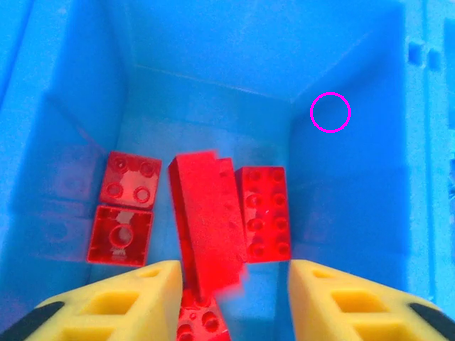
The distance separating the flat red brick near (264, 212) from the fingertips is 9.6 centimeters.
